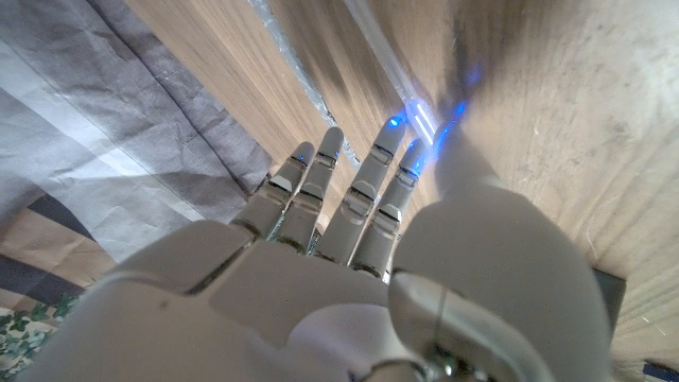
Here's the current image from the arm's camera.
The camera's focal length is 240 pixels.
### Compared with pixel (437, 88), is pixel (620, 261) closer to the camera? Return a boolean.
false

### Could you estimate how far pixel (445, 64) is from the camera, in m?
0.11

### Tell me the distance between the camera and pixel (413, 115). (in m)
0.14

